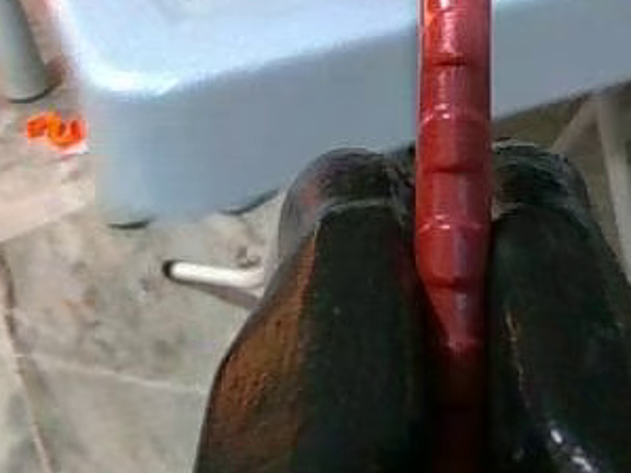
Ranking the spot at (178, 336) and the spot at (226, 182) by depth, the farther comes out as the spot at (178, 336).
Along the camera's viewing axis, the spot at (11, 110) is fifty-nine inches out.
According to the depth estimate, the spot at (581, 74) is ten inches from the camera.
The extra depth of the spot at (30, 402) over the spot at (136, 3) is thirty-two inches.
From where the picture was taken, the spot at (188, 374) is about forty-three inches away.
